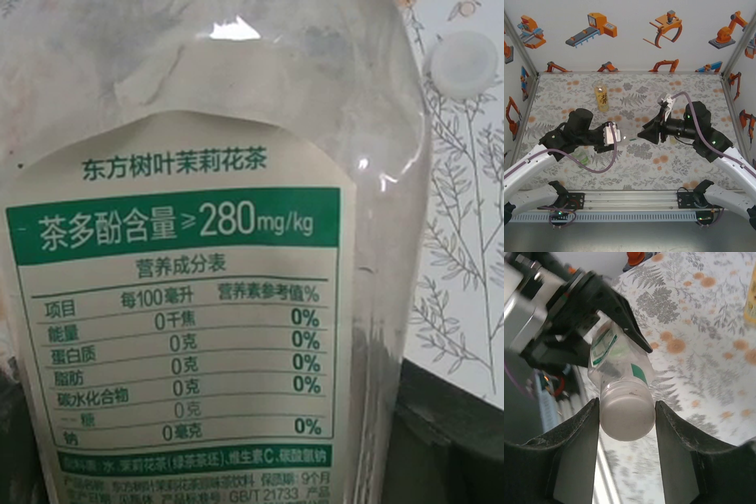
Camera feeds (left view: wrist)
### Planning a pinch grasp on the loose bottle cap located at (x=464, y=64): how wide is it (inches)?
1.4

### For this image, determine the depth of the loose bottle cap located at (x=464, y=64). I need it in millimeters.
328

